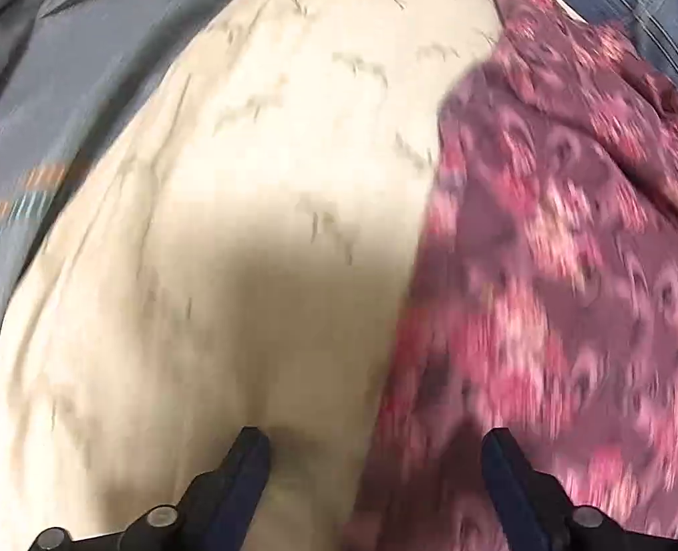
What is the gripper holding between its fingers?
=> Nothing; its fingers are open.
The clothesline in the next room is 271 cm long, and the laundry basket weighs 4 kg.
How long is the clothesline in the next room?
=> 271 cm
how far away is the cream patterned cloth @ 236,212 from the camera in this shot
=> 13.0 cm.
Checking: how far is the surface at 296,479 from the cream patterned cloth @ 236,212?
=> 8.5 cm.
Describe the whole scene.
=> Several pieces of fabric lie together and fill the view, including a cream one with small dark marks and a purple one with pink flowers. Grey fabric is at the left and some blue fabric is in the top right corner. Two dark gripper fingers reach in from the bottom, and the picture is a little blurry.
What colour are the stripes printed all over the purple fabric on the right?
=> The purple fabric doesn't have stripes all over it; it has a pink floral pattern.
